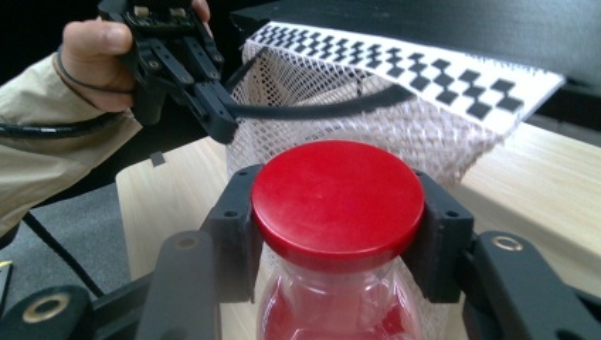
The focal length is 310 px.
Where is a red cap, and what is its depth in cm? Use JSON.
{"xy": [336, 196], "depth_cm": 7.8}
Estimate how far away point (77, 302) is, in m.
0.054
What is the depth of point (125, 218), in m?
0.427
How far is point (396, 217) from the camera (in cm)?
7.2
